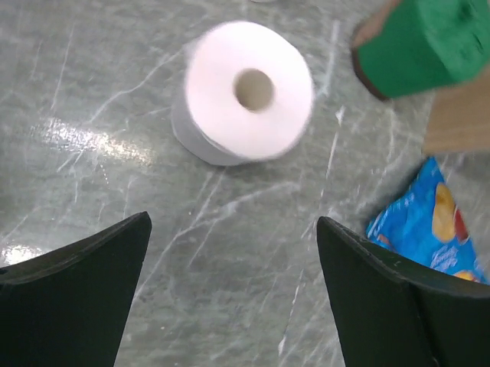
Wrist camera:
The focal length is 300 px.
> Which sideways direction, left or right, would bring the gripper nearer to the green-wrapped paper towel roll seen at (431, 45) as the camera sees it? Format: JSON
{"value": "right"}
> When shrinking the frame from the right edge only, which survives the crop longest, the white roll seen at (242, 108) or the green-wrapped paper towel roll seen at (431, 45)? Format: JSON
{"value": "the white roll"}
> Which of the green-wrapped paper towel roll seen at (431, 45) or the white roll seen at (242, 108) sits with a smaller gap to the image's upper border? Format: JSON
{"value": "the green-wrapped paper towel roll"}
